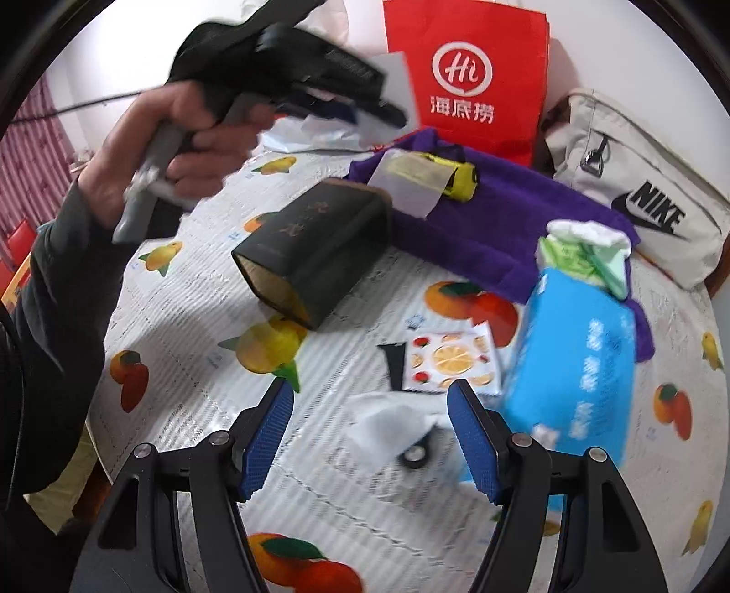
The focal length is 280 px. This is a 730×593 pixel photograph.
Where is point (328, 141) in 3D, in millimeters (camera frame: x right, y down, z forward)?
(-69, -273, 391)

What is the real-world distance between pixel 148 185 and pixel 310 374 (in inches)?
6.61

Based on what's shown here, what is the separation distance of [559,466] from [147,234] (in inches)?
8.52

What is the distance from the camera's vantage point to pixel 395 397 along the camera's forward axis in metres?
0.18

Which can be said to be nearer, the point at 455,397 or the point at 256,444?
the point at 256,444

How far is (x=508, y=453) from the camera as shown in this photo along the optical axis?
69 millimetres

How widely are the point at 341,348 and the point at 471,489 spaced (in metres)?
0.14

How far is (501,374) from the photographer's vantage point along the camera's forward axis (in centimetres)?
18.8

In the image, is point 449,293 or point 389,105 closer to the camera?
point 389,105

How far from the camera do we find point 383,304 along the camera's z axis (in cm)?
23.3

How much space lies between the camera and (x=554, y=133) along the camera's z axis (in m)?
0.28

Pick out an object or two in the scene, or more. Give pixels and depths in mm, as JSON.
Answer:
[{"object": "small white bag", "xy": [402, 433], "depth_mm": 170}, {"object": "purple cloth", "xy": [502, 210], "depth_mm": 297}, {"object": "fruit-print tablecloth", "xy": [182, 319], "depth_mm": 239}, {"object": "dark box", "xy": [319, 255], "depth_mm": 187}, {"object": "blue tissue pack", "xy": [575, 365], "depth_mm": 125}, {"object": "fruit sticker sheet", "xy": [451, 360], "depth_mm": 185}]

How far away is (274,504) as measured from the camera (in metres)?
0.14

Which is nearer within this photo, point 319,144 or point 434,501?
point 434,501

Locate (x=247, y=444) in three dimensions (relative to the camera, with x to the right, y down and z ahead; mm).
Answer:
(-37, 40, 72)

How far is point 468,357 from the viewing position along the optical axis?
0.608ft

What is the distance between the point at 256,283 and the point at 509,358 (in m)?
0.21

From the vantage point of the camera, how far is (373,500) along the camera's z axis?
144 millimetres
